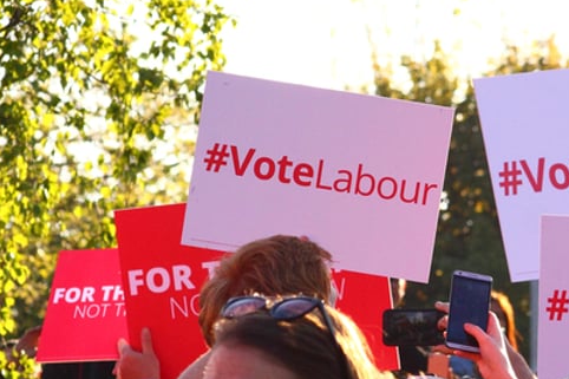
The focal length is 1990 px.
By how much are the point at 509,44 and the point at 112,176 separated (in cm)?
2714

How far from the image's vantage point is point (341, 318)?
12.1 feet

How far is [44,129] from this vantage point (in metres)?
16.5

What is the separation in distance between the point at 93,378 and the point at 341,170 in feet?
14.0

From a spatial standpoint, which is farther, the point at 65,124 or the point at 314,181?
the point at 65,124

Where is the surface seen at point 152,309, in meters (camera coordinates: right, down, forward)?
(-0.45, 0.41, 6.84)

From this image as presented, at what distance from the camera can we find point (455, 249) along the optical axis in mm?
40380

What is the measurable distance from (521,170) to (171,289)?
151 centimetres

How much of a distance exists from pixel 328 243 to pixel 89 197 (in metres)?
18.3

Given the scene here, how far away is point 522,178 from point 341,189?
800 millimetres

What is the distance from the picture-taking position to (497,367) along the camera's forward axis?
5.83 metres

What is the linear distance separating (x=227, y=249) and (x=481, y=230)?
33.7 m

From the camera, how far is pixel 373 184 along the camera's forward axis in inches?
282

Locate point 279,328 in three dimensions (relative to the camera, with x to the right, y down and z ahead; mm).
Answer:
(-10, 250, 3573)

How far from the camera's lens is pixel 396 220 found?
7.16 metres

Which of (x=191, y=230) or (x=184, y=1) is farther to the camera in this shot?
(x=184, y=1)

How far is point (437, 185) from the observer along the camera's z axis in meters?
7.23

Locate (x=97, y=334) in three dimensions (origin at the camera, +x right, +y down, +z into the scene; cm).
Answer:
(-93, 73, 997)

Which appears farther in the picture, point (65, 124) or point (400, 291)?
point (65, 124)

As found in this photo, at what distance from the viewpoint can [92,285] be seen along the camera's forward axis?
10.2m

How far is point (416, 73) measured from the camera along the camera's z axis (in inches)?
1663
